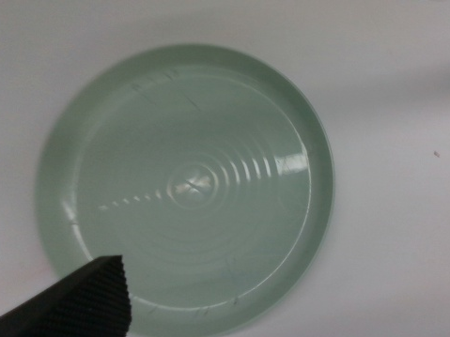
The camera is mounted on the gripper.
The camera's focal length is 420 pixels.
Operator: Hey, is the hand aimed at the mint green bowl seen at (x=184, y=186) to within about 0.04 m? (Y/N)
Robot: N
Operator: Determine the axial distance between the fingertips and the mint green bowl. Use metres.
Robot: Estimated 0.146 m.
